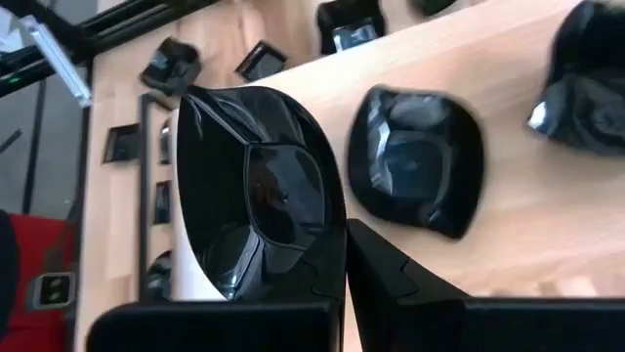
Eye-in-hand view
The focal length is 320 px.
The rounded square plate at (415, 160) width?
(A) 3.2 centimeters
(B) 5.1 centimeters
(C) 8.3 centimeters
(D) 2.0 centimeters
(C) 8.3 centimeters
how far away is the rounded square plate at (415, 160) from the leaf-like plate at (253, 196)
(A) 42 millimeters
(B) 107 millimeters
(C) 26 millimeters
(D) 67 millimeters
(B) 107 millimeters
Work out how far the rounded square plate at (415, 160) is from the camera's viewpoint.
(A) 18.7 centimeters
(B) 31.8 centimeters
(A) 18.7 centimeters
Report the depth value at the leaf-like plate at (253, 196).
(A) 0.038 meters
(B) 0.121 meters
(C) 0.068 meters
(B) 0.121 meters
